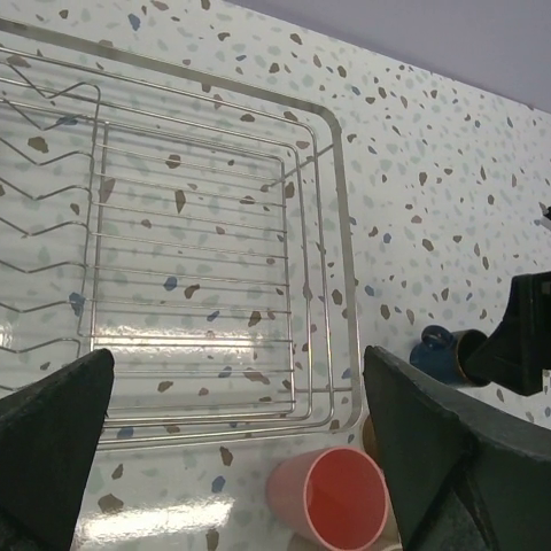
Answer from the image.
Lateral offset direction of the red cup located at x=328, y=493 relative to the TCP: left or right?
right

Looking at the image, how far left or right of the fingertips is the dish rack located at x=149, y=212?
0.105 m to the left

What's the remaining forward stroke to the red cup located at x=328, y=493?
0.048 m

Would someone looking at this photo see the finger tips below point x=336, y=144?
yes

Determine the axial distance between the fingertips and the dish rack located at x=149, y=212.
0.273 m

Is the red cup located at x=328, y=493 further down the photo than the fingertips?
yes

